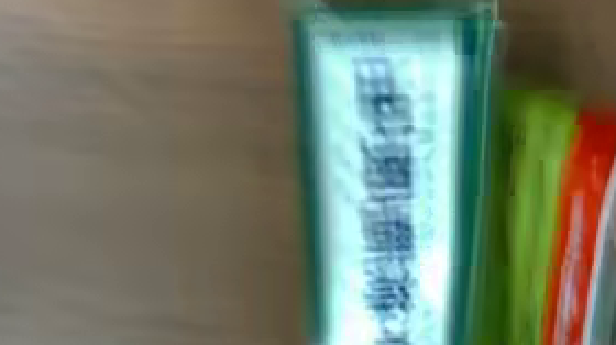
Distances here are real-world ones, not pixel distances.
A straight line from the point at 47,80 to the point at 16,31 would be 1 cm long.
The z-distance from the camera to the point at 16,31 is 15 cm.
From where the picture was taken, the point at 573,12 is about 14 cm away.
